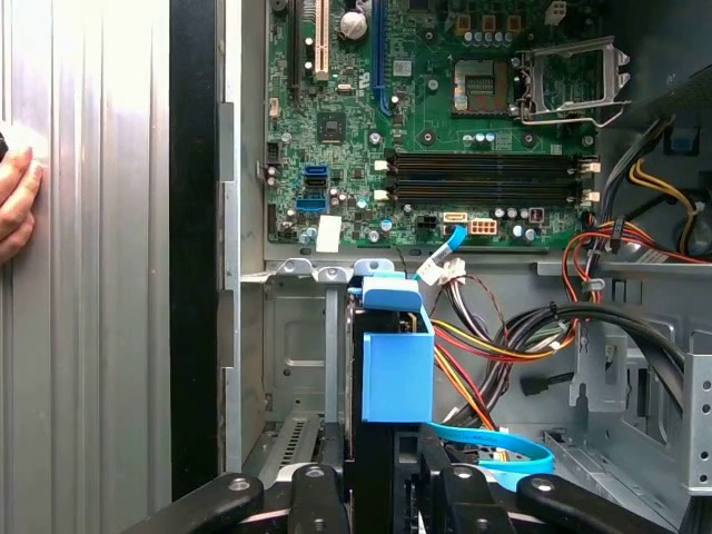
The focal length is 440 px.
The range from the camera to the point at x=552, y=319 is 292 mm.
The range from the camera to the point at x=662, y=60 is 264 mm.
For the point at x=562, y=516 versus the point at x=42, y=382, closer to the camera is the point at x=562, y=516.
